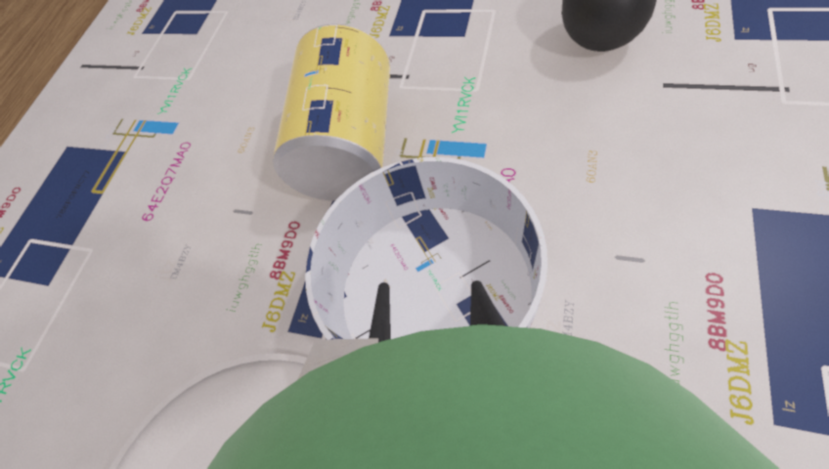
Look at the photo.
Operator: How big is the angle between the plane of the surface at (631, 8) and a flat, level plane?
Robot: 62 deg.
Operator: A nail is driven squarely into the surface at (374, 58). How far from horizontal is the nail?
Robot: 30 deg.
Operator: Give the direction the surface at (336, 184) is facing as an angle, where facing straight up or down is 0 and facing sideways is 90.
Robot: 90 deg.
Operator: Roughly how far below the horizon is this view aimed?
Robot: 61 deg.
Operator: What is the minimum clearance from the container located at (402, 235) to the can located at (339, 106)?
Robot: 1.5cm.
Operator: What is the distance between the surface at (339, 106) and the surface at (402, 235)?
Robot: 9.7cm.
